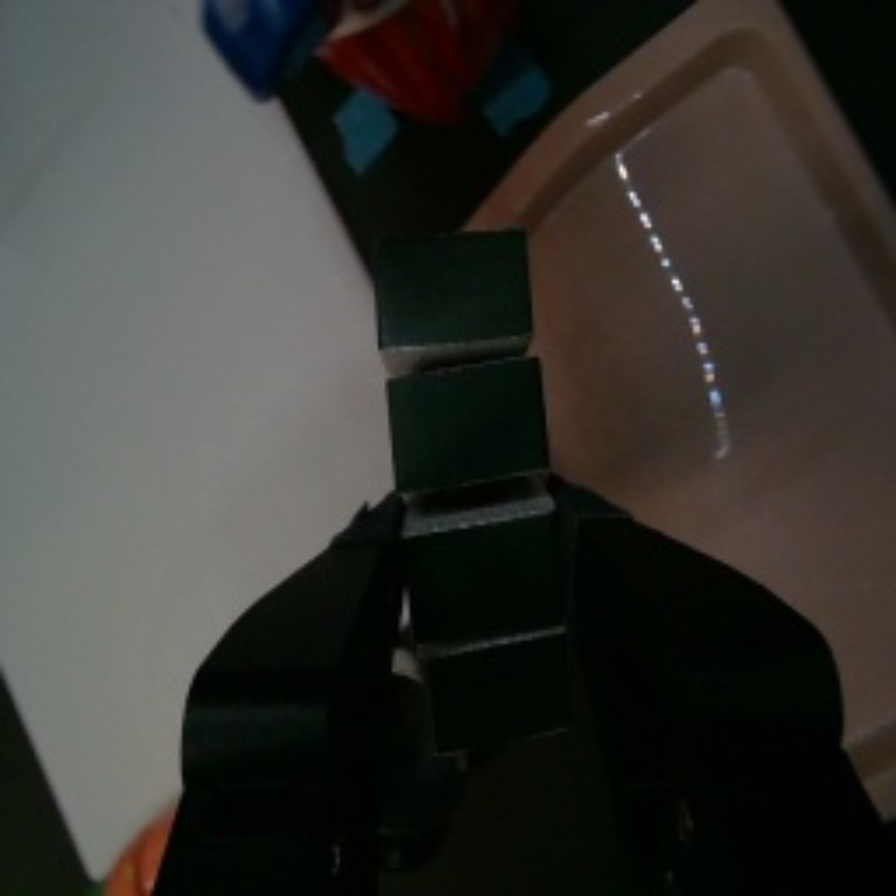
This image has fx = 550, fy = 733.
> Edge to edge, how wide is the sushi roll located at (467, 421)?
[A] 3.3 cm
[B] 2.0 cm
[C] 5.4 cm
[A] 3.3 cm
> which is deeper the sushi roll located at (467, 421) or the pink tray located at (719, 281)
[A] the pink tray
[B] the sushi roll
[A] the pink tray
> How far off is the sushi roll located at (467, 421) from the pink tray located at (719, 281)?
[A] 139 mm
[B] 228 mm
[A] 139 mm
